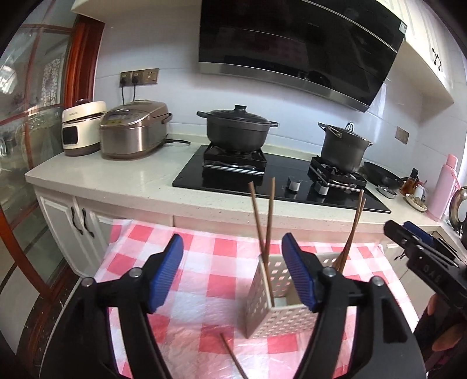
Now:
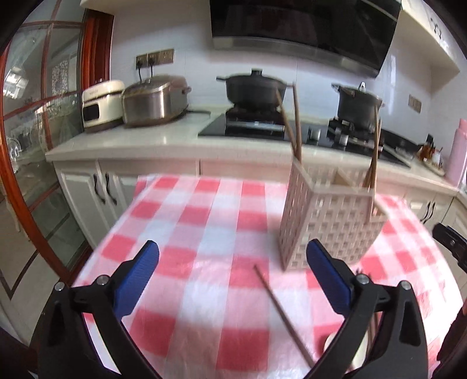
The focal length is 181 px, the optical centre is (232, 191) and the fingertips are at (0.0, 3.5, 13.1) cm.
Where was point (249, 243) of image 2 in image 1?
[217, 309]
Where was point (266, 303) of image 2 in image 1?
[229, 366]
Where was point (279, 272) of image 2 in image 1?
[243, 339]
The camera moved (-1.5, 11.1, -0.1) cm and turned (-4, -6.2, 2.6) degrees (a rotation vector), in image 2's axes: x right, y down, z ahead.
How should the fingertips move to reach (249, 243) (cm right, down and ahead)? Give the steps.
Same point in image 1: (217, 309)
Lens distortion: too large to triangulate
Depth: about 29.2 cm
Right of the camera: about 2.8 cm
Down from the camera: about 8.7 cm
Offset = (right, down, depth) - fingertips = (2.8, 8.7, 29.2) - (0.0, 3.5, 13.1) = (2.8, 5.2, 16.1) cm
Between the fingers? no
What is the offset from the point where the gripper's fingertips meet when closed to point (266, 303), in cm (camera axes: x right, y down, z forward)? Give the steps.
Same point in image 1: (229, 366)
Lens distortion: too large to triangulate
Depth: about 19.9 cm
Right of the camera: about 4.3 cm
Down from the camera: about 14.5 cm
Offset = (right, down, depth) - fingertips = (4.3, 14.5, 19.9) - (0.0, 3.5, 13.1) = (4.3, 11.0, 6.8) cm
Between the fingers? no
